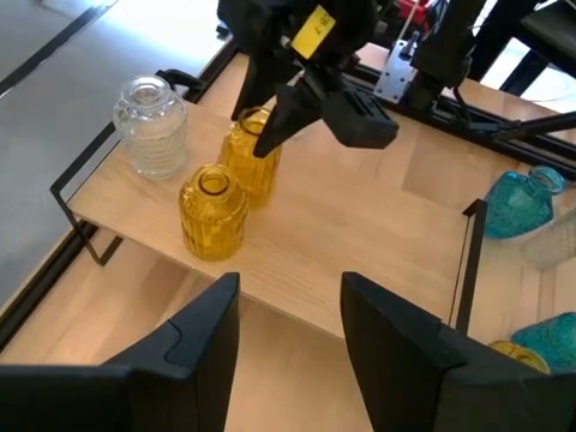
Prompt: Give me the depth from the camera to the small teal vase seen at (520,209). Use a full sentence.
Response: The small teal vase seen at (520,209) sits 21.3 inches from the camera.

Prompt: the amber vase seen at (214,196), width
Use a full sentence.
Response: To fit around the amber vase seen at (214,196), the fingers should spread 2.3 inches.

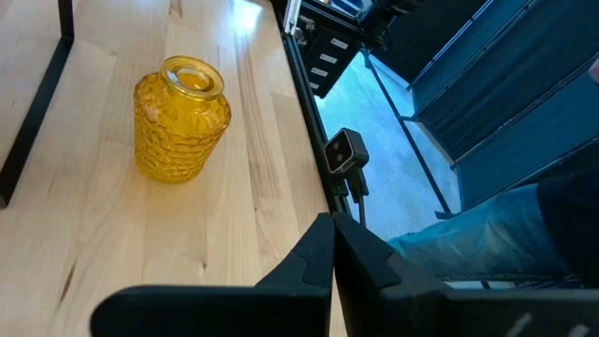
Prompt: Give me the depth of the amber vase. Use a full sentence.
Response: The amber vase sits 8.7 inches from the camera.

